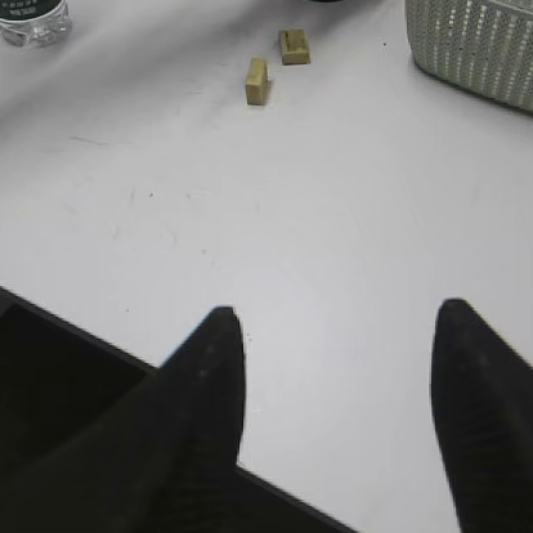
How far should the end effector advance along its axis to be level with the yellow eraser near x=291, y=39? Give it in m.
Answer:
Approximately 0.440 metres.
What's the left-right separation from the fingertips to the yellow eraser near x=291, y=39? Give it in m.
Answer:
Just about 0.033 metres to the left.
